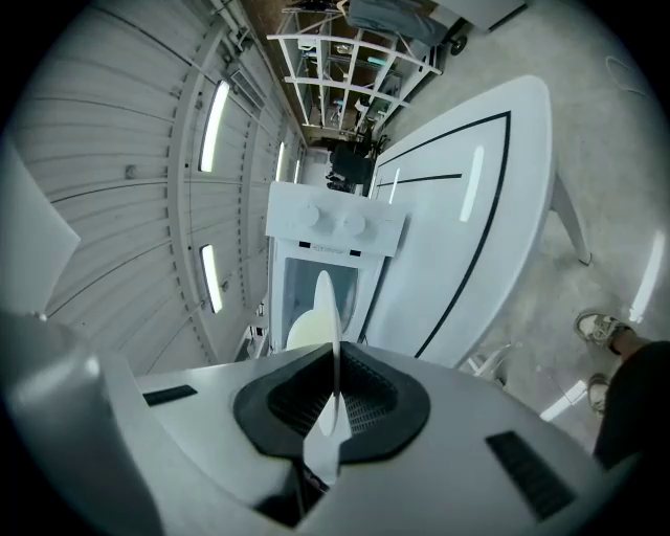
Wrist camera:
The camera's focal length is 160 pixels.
camera to point x=230, y=226 distance pls
I need it in inches. No need to be exact.
123 inches
In terms of distance from the camera, does point x=309, y=215 exceed point x=455, y=290? Yes or no?
Yes
depth from camera for point x=398, y=226
I need it in inches. No need to be exact.
11 inches
I'd like the distance from the camera to point x=469, y=276. I need it in inches. No need to be exact.
6 inches
Find the depth of point x=399, y=260. I need it in inches. No need to be exact.
12 inches
